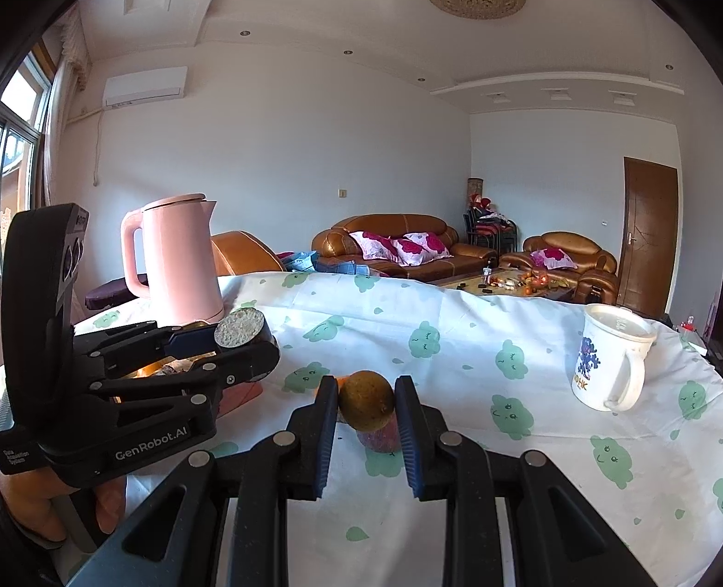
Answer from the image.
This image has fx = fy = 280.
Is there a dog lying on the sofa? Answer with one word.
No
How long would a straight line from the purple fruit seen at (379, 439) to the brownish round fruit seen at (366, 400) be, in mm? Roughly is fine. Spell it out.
ninety-two millimetres
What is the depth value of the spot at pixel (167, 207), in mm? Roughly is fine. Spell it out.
three hundred fifty-nine millimetres
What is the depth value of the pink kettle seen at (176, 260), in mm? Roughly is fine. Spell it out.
three hundred eighty-six millimetres
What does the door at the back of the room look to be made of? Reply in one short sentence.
The door looks like it is made of wood.
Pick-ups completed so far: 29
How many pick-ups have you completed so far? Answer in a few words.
29 pick-ups
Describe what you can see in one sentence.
A black gripper holds a small round brownish fruit above a table covered with a white cloth with green cloud-like faces, with a pink kettle and a white mug on the table and brown sofas in the living room behind.
